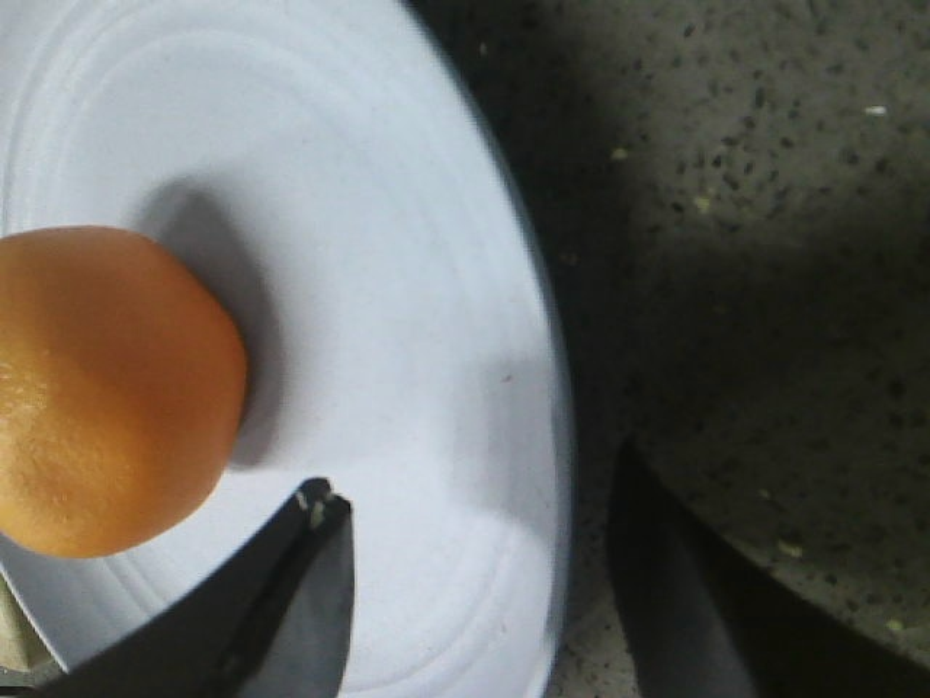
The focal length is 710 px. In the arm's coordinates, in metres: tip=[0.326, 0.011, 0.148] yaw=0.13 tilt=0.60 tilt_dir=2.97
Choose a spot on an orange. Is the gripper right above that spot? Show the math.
Orange: at (124, 356)
Spot straight below the gripper: (540, 483)
Gap right in the image ≈ -0.079 m
Gap up in the image ≈ 0.023 m
Image right, in the arm's axes = (cos(yaw), sin(yaw)) = (cos(0.13), sin(0.13)) = (0.992, 0.130)
Image up, in the arm's axes = (-sin(yaw), cos(yaw)) = (-0.130, 0.992)
Move = gap right × image right + gap up × image up = -0.079 × (0.992, 0.130) + 0.023 × (-0.130, 0.992) = (-0.081, 0.013) m
Target = tip + move = (0.326, 0.011) + (-0.081, 0.013) = (0.245, 0.024) m
Length of the move = √((-0.081)² + 0.013²) = 0.082 m
Lined up (within 0.02 m)? 0.082 ≥ 0.02, so no
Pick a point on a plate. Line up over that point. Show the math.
Plate: at (298, 144)
Spot straight below the gripper: (540, 483)
Gap right in the image ≈ -0.064 m
Gap up in the image ≈ 0.066 m
Image right, in the arm's axes = (cos(yaw), sin(yaw)) = (cos(0.13), sin(0.13)) = (0.992, 0.130)
Image up, in the arm's axes = (-sin(yaw), cos(yaw)) = (-0.130, 0.992)
Move = gap right × image right + gap up × image up = -0.064 × (0.992, 0.130) + 0.066 × (-0.130, 0.992) = (-0.072, 0.057) m
Target = tip + move = (0.326, 0.011) + (-0.072, 0.057) = (0.254, 0.068) m
Length of the move = √((-0.072)² + 0.057²) = 0.092 m
Lined up already (within 0.02 m)? 0.092 ≥ 0.02, so no
